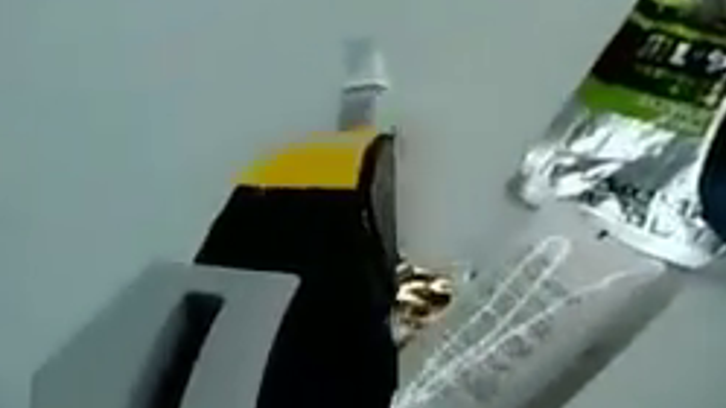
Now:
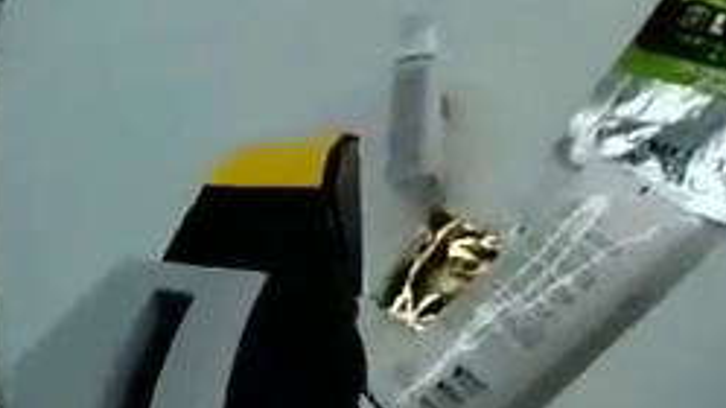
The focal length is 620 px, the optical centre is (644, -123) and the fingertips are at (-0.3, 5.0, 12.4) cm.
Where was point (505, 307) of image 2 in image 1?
[456, 360]
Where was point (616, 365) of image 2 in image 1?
out of view
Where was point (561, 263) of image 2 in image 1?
[515, 313]
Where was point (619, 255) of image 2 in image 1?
[577, 303]
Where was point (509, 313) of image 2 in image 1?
[460, 366]
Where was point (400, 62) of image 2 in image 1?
[347, 93]
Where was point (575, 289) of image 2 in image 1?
[531, 340]
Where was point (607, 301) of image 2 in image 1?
[565, 352]
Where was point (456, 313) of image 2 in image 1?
[408, 361]
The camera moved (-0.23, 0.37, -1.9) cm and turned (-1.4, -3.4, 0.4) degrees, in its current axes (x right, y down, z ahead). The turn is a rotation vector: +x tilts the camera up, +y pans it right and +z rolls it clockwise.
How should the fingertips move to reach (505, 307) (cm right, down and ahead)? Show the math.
In image 1: (456, 360)
Lens distortion: too large to triangulate
Depth by eye ≈ 19.2 cm
Right of the camera ≈ -5.4 cm
Down from the camera ≈ 16.5 cm
Offset = (right, down, depth) - fingertips = (-5.4, 16.5, 19.2) - (-0.3, 5.0, 12.4) = (-5.1, 11.5, 6.8) cm
Between the fingers? no
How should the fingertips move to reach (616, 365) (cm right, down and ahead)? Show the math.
In image 1: out of view, so can't triangulate
Depth by eye ≈ 18.9 cm
Right of the camera ≈ -1.1 cm
Down from the camera ≈ 19.4 cm
Offset = (right, down, depth) - fingertips = (-1.1, 19.4, 18.9) - (-0.3, 5.0, 12.4) = (-0.8, 14.4, 6.5) cm
Between the fingers? no
